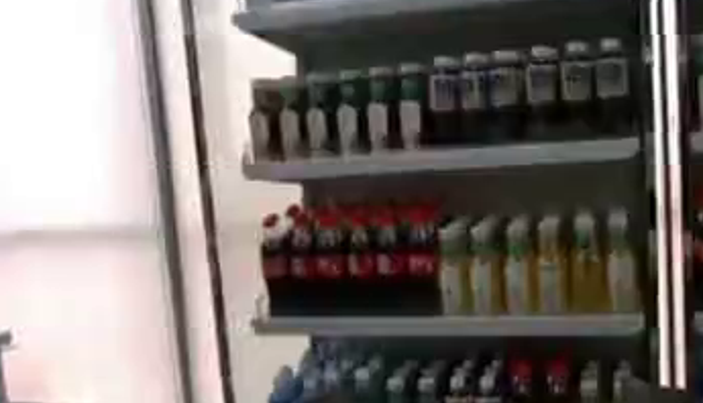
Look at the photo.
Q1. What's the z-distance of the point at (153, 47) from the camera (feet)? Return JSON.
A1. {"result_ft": 8.0}

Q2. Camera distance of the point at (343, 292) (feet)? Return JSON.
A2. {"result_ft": 5.2}

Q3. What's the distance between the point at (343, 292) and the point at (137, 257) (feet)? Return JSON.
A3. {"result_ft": 4.1}

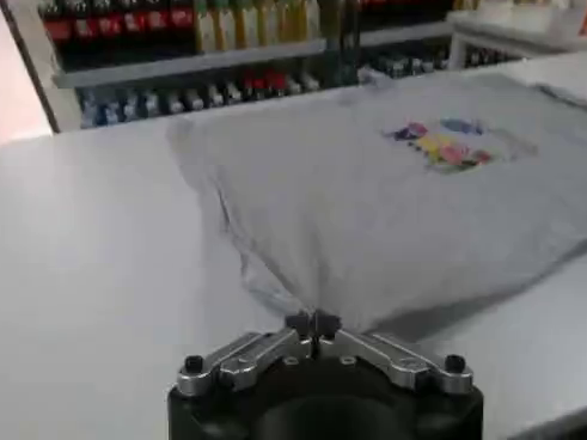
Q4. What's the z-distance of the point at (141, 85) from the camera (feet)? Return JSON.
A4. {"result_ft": 4.8}

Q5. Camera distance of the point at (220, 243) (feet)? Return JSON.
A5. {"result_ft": 1.2}

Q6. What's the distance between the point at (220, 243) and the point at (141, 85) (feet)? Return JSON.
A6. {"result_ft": 4.3}

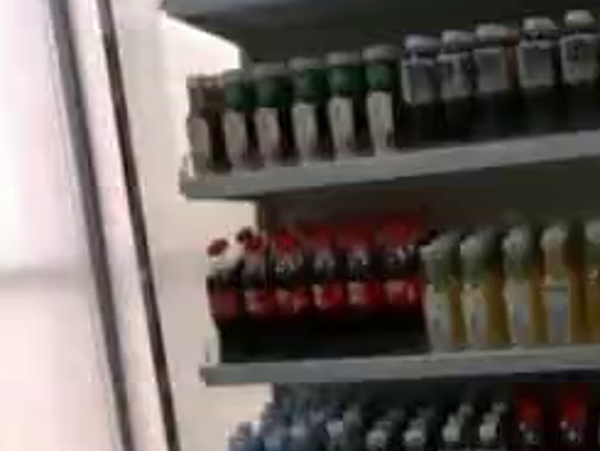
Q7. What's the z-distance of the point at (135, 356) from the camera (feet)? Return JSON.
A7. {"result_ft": 8.1}

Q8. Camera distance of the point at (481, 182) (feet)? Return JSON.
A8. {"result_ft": 5.5}

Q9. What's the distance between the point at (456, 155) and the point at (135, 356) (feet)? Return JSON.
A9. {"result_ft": 4.5}

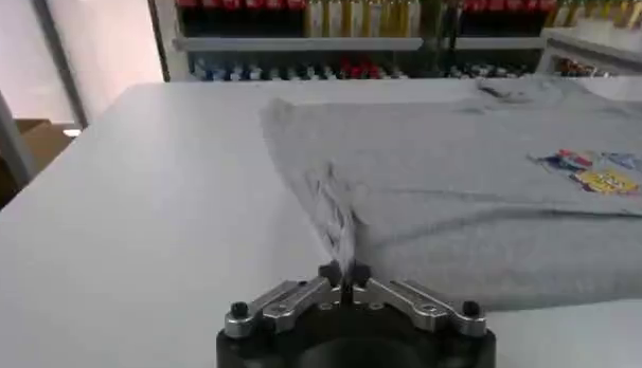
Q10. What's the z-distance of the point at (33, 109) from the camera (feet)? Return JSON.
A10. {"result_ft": 6.1}

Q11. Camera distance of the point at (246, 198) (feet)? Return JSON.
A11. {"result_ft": 0.9}

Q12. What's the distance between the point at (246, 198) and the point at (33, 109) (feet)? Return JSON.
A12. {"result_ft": 7.2}

